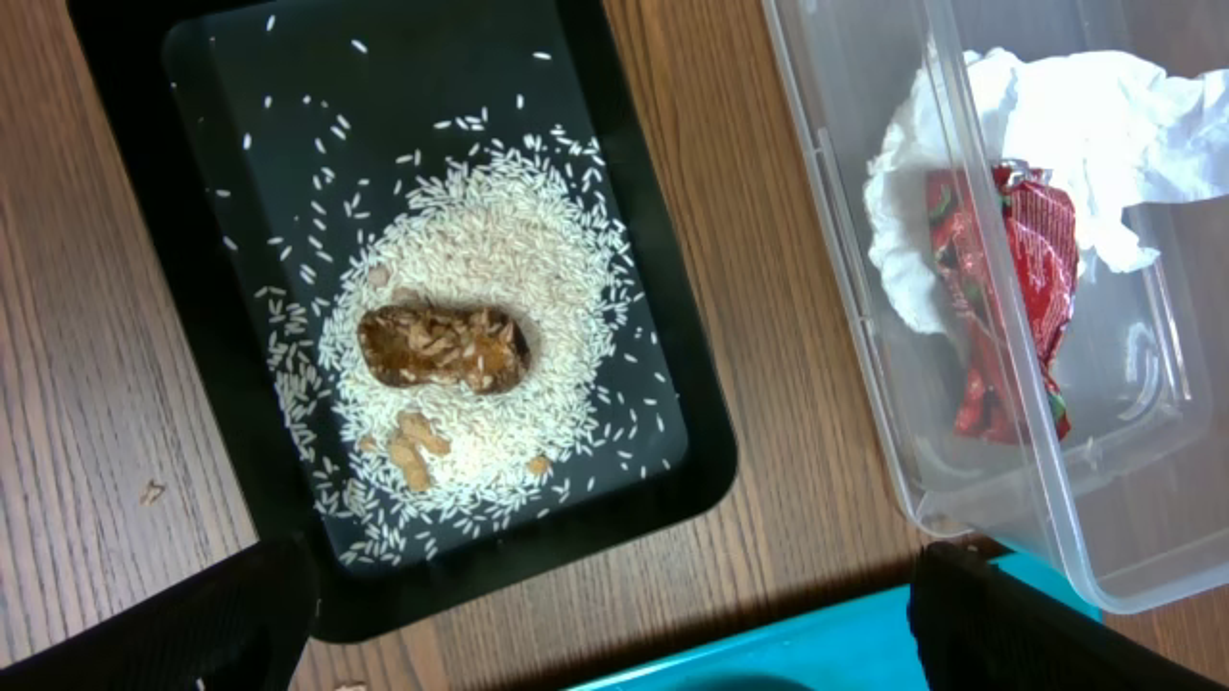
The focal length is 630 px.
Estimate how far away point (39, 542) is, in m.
0.251
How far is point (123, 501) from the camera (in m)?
0.256
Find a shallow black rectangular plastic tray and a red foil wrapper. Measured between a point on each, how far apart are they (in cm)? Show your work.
Shallow black rectangular plastic tray: pixel (377, 597), depth ≈ 26.6 cm
Red foil wrapper: pixel (1039, 212), depth ≈ 26.1 cm
Gap across the image ≈ 32.6 cm
Depth gap = 26.6 - 26.1 = 0.5 cm
Total distance = √(gap across the image² + depth gap²) = √(32.6² + 0.5²) = 32.6 cm
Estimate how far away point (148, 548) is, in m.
0.258
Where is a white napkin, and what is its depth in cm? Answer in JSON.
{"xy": [1085, 114], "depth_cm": 29.5}
